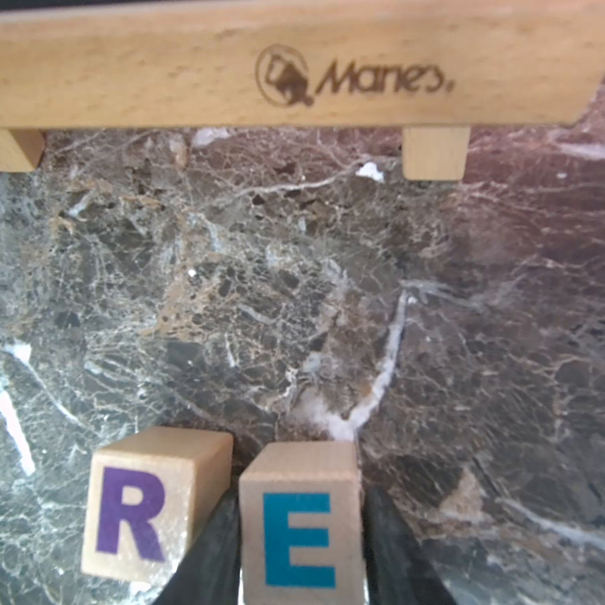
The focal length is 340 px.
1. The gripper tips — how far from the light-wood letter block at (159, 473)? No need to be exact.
Approximately 4 cm
